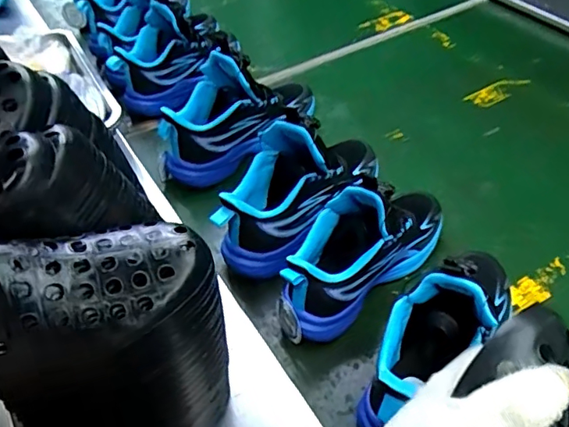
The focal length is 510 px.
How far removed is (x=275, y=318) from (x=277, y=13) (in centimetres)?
83.1

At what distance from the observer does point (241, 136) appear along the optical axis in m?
0.715

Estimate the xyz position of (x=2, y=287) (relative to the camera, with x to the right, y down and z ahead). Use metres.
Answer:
(-0.161, 0.043, 0.297)

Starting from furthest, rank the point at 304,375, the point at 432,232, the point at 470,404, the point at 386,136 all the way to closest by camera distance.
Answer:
the point at 386,136 → the point at 432,232 → the point at 304,375 → the point at 470,404

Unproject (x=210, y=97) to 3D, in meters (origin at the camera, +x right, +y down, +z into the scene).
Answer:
(-0.101, -0.158, 0.721)

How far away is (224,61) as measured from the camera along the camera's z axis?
67.3cm

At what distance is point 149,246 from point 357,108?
1.858ft

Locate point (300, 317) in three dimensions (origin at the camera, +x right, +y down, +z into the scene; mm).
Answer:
(16, 104, 503)

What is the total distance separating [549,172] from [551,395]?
55.9 centimetres

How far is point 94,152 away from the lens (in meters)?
0.380

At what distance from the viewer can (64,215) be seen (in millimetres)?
360

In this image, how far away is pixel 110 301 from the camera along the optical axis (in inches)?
12.62

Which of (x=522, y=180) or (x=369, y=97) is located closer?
(x=522, y=180)

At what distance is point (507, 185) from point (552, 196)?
0.058m

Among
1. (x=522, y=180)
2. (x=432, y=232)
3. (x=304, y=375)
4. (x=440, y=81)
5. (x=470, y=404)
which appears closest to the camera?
(x=470, y=404)

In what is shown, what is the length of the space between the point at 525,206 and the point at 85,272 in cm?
54.8

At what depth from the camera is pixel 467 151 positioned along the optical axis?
0.720 metres

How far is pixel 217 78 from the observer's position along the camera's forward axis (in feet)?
2.329

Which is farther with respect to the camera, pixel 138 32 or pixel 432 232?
pixel 138 32

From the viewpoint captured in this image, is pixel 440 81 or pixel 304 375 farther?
pixel 440 81

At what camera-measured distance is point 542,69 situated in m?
0.882

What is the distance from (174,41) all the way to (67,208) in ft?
1.763

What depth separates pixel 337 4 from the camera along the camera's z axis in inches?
47.59
